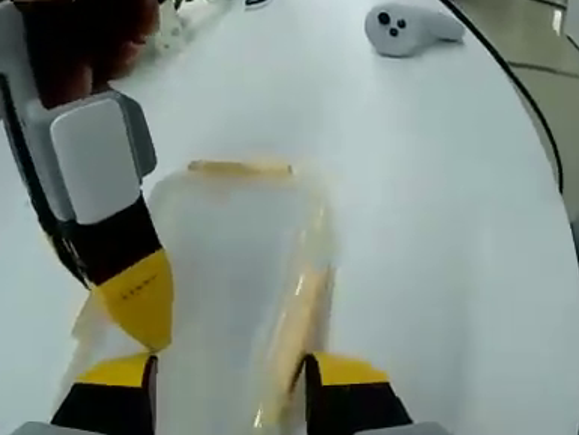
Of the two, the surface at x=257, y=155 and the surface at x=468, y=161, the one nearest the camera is the surface at x=468, y=161.
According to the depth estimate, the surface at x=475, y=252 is 7.6 inches from the camera.
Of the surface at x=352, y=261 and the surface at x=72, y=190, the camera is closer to the surface at x=72, y=190.
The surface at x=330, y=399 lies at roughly 3.1 inches from the camera.
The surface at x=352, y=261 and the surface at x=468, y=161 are 5.2 inches apart.
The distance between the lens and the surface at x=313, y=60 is 13.9 inches.
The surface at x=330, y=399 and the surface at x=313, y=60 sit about 14.3 inches from each other.
